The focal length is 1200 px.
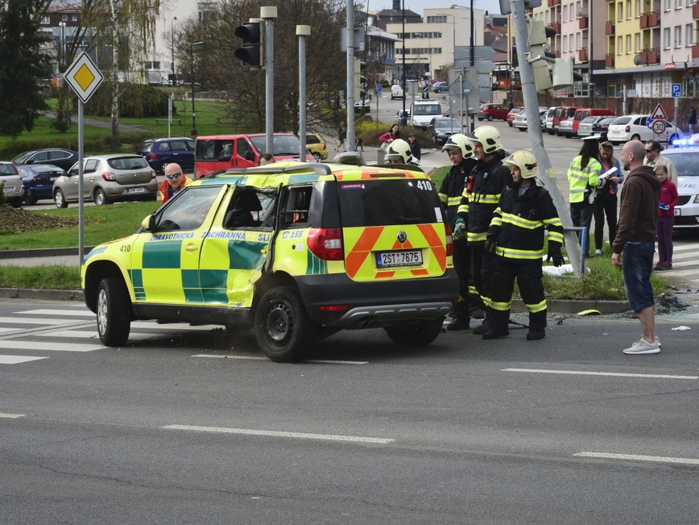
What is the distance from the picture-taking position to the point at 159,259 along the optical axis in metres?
12.0

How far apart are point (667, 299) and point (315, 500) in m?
9.01

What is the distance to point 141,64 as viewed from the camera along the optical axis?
64.3 metres

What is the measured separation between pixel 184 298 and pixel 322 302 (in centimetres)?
193

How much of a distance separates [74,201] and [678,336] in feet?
102

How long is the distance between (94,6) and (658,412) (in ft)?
199

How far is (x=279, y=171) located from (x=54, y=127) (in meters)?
67.3

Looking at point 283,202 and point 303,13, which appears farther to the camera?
point 303,13

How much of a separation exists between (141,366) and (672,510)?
637 centimetres

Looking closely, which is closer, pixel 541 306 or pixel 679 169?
pixel 541 306

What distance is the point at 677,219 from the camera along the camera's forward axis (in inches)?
847

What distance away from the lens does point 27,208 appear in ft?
134

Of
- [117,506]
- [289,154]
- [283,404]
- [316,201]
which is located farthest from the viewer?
[289,154]

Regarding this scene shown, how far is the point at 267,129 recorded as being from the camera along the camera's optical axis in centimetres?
1935

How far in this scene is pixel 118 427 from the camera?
8233 mm

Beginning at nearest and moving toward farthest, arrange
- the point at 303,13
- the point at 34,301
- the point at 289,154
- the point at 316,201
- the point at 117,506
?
1. the point at 117,506
2. the point at 316,201
3. the point at 34,301
4. the point at 289,154
5. the point at 303,13

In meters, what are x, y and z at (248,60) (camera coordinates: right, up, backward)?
(-1.48, 2.94, -17.47)

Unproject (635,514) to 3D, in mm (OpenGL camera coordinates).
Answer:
(1379, -1210, -5777)

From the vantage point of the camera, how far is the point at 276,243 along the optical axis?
10.8 m

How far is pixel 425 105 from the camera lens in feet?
241

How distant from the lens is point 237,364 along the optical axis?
11.1m

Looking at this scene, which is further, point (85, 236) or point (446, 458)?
point (85, 236)

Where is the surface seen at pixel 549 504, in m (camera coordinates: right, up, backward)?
(1.00, -1.21, -5.98)
